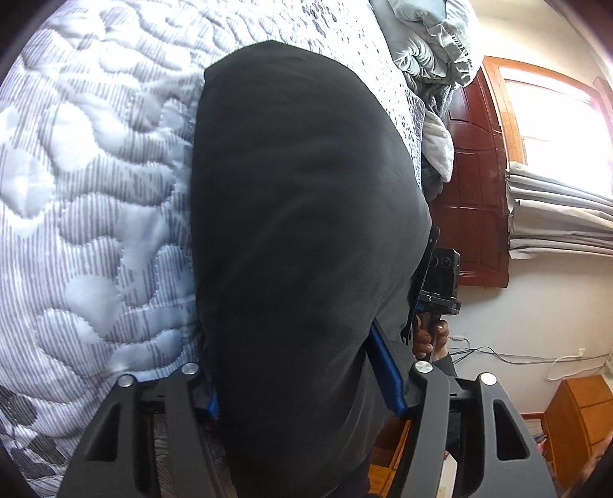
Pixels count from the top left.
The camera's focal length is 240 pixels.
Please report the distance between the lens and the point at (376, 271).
9.2 centimeters
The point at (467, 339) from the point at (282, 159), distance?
176.2 centimeters
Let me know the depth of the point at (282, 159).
7.2 centimeters
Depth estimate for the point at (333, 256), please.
7.7 centimeters
